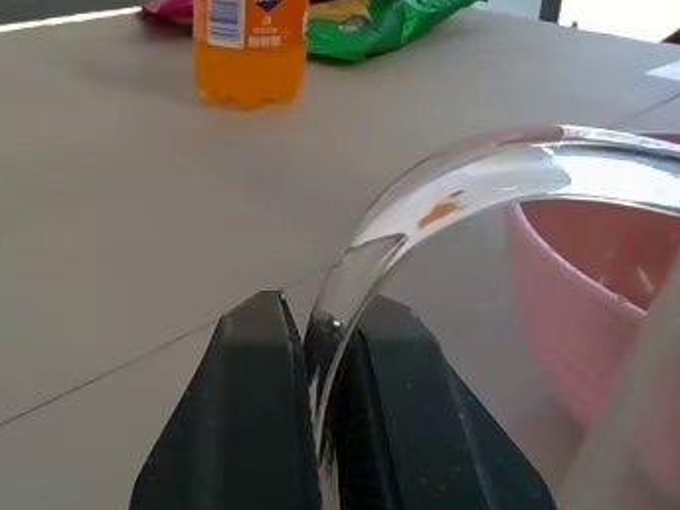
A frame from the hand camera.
> Say the depth of the surface at [295, 398]. Round it.
about 7 centimetres
> Need the camera-distance difference: the surface at [196, 311] minus the surface at [214, 368]. Round it.
about 17 centimetres
> State how much farther from the camera the surface at [204, 16] is than the surface at [425, 206]. Round it.
about 34 centimetres
